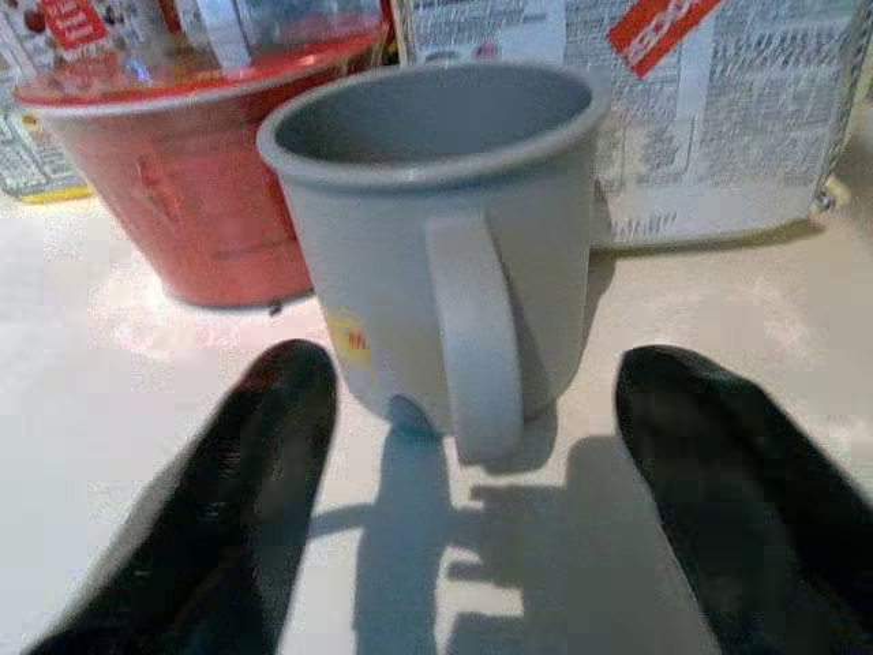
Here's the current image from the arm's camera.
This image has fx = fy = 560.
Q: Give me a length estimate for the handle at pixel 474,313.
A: Maybe 46 millimeters.
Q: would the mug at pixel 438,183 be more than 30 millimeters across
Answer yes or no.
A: yes
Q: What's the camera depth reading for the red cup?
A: Close to 167 millimeters.
